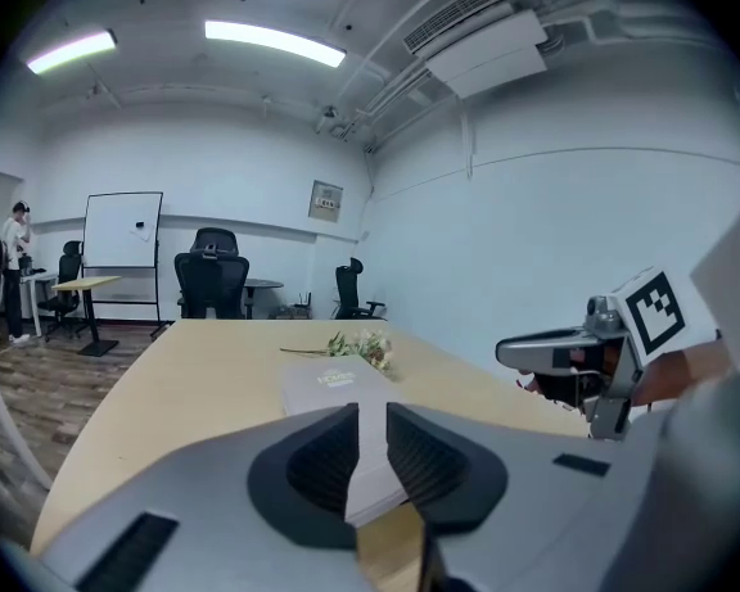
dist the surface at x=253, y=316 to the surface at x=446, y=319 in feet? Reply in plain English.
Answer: Roughly 8.2 ft in a straight line.
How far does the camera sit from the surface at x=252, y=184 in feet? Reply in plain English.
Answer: That's 7.0 ft.
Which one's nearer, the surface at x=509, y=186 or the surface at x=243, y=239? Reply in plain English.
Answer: The surface at x=509, y=186, I think.
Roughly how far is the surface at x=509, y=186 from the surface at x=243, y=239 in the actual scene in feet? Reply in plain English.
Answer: Somewhere around 9.7 ft.
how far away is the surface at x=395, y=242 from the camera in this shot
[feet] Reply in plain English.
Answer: 7.8 ft from the camera.
